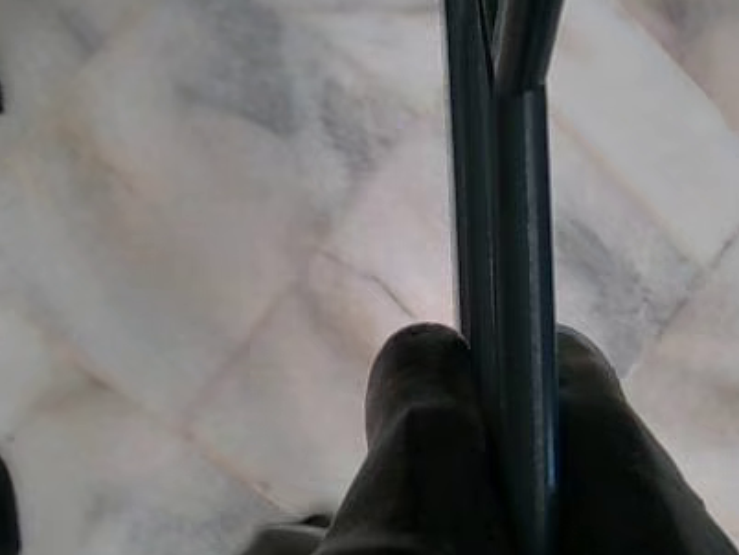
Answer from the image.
Query: Tell me how far into the scene point [697, 337] sits, measured from the camera. A rough figure will do.
Result: 66 centimeters.
Query: Tell me the distance from the viewpoint to point [712, 193]. A rough figure will do.
Result: 68 centimeters.
Query: camera to point [65, 61] distance pls
A rough figure will do.
Result: 68 centimeters.
Query: camera to point [596, 267] distance pls
A rough figure will do.
Result: 67 centimeters.
Query: Let me know the depth of point [627, 175]. A rough figure will do.
Result: 68 centimeters.
Query: Tell me the distance from the camera to point [357, 184]. A rough figure will do.
Result: 67 centimeters.
